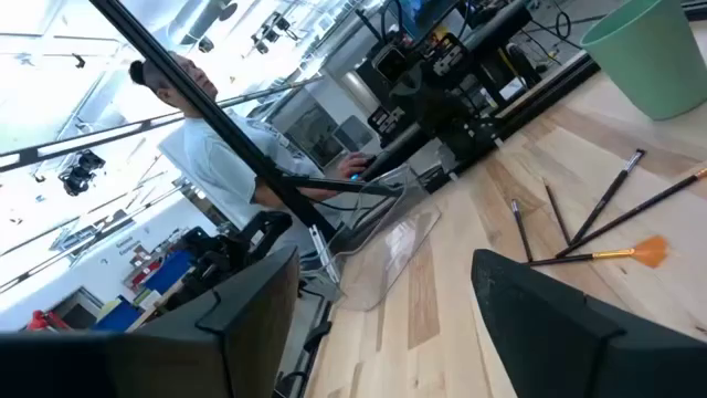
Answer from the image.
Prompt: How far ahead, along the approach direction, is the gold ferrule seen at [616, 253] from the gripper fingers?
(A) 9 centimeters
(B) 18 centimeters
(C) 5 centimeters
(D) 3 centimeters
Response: B

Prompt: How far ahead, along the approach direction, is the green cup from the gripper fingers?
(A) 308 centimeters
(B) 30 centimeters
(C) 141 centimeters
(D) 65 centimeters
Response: B

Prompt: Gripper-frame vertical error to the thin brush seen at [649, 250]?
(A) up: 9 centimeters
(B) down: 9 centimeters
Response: B

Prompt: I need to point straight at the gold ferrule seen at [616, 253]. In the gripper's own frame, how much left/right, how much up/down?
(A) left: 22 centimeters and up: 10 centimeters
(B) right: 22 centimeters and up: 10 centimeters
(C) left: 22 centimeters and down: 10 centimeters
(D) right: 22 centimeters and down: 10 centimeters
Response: D

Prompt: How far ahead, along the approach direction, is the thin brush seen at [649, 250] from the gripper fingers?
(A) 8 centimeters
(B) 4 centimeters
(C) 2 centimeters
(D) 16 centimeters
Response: D

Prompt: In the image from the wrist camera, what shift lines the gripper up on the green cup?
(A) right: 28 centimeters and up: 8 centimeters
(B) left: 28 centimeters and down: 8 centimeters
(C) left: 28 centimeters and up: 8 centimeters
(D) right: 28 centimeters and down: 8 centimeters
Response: A

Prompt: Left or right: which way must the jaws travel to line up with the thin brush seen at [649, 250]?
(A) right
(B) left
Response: A

